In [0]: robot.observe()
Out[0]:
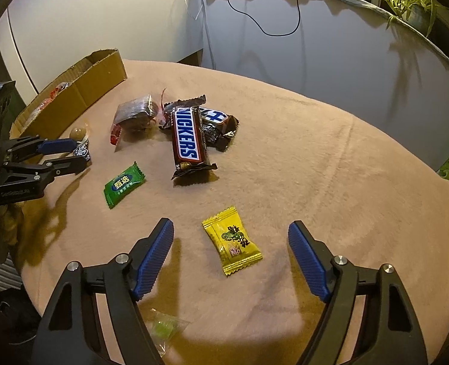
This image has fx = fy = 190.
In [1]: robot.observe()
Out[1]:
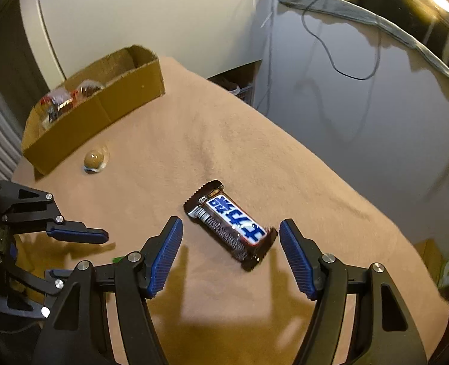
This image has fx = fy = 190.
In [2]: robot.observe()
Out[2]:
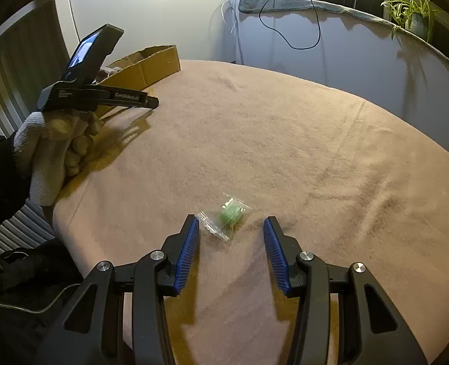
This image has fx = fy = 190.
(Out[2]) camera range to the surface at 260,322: 9 cm
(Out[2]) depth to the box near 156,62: 30 cm
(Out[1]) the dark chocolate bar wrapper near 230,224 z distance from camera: 14 cm
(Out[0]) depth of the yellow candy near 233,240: 12 cm
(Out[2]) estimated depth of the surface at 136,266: 7 cm
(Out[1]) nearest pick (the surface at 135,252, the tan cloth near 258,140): The surface at 135,252
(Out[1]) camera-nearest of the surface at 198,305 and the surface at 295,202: The surface at 198,305
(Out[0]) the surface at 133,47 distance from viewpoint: 39 cm
